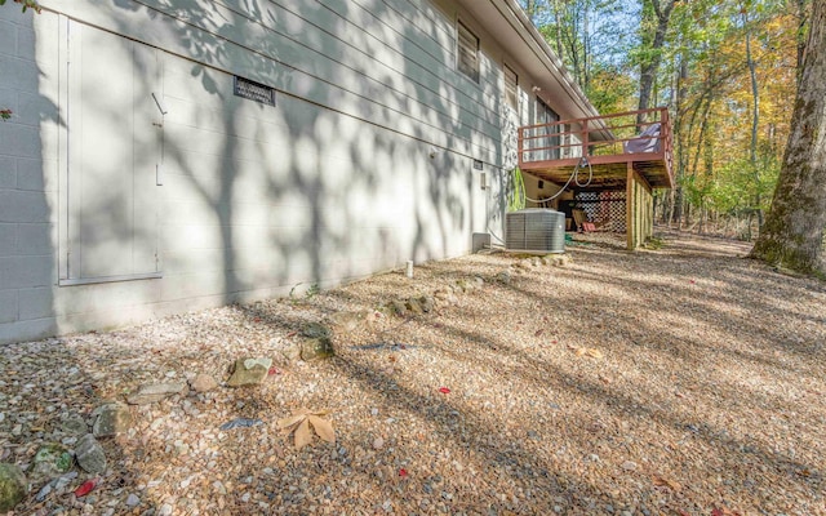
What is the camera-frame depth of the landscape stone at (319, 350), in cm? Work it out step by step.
Opposite edges: (299, 350), (334, 348)
Real size parallel to the image plane ≈ 22.9 cm
Apparent size = √((334 − 299)² + (350 − 348)²) = 35 px
Focal length ≈ 410 px
Distance = focal length × real size ÷ apparent size = 410 × 22.9 ÷ 35 = 268.3 cm
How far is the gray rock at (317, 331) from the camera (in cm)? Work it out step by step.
Opposite edges: (300, 331), (330, 331)
Real size parallel to the image plane ≈ 21.7 cm
Apparent size = 330 − 300 = 30 px
Distance = focal length × real size ÷ apparent size = 410 × 21.7 ÷ 30 = 296.6 cm
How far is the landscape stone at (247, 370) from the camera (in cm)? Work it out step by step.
Opposite edges: (227, 384), (272, 361)
Real size parallel to the image plane ≈ 29.1 cm
Apparent size = √((272 − 227)² + (384 − 361)²) = 51 px
Distance = focal length × real size ÷ apparent size = 410 × 29.1 ÷ 51 = 233.9 cm
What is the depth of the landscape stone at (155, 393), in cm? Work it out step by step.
Opposite edges: (126, 398), (185, 388)
Real size parallel to the image plane ≈ 29.4 cm
Apparent size = √((185 − 126)² + (398 − 388)²) = 60 px
Distance = focal length × real size ÷ apparent size = 410 × 29.4 ÷ 60 = 200.9 cm
